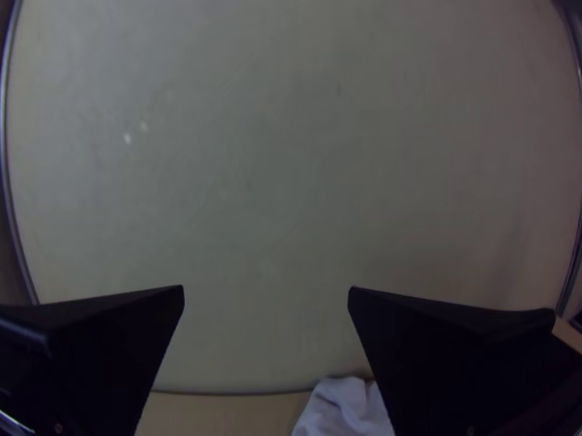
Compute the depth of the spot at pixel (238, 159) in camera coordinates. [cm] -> 37.1 cm
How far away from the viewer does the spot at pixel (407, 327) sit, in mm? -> 68 mm
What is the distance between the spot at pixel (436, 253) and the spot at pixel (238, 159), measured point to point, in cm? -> 37.5 cm
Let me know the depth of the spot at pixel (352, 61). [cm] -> 36.0 cm
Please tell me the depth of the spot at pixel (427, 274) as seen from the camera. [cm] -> 46.3 cm
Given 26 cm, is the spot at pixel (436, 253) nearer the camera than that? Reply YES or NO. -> NO
